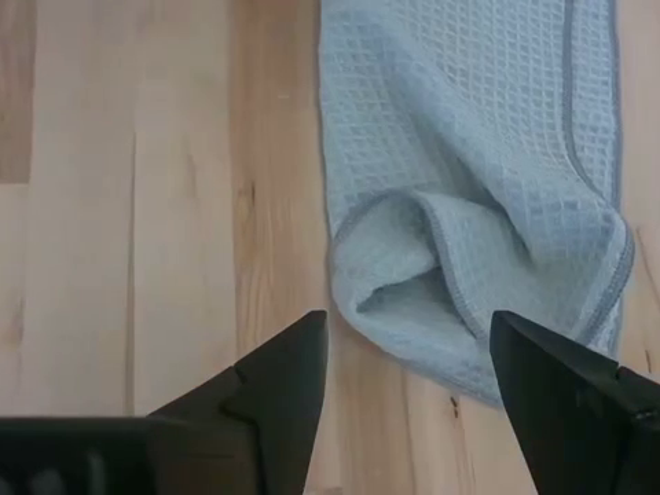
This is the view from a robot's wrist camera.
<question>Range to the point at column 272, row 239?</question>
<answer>0.218 m</answer>
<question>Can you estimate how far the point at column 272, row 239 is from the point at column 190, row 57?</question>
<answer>0.102 m</answer>
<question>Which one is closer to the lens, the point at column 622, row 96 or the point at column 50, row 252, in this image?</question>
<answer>the point at column 50, row 252</answer>
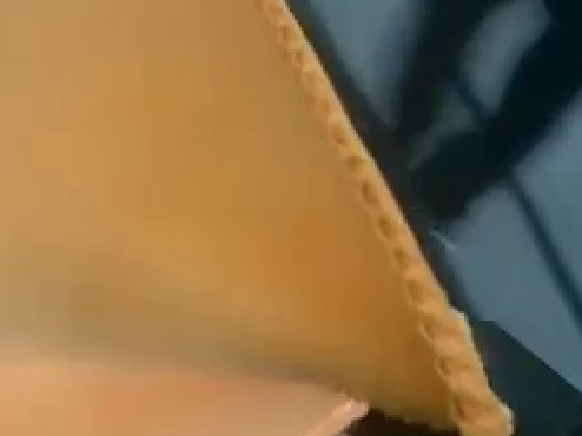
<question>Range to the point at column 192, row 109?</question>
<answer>0.145 m</answer>
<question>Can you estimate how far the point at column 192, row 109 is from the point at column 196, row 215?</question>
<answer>0.020 m</answer>
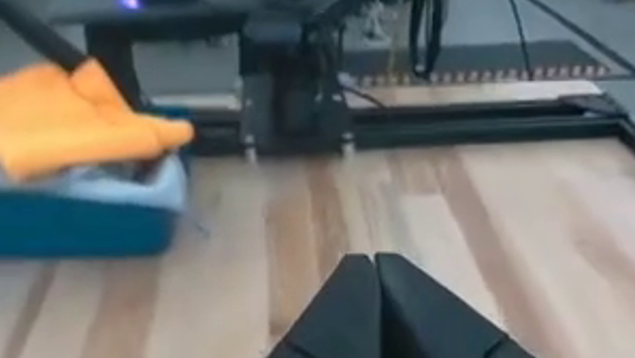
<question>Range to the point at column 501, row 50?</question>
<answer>3.666 m</answer>
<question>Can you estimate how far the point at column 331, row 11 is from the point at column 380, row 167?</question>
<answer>0.171 m</answer>
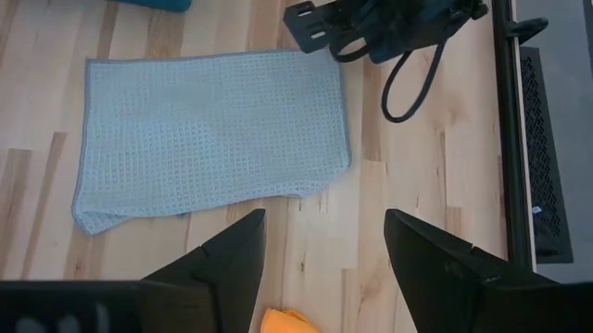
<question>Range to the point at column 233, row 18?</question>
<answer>0.433 m</answer>
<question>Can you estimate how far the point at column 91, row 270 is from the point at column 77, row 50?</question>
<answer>0.283 m</answer>
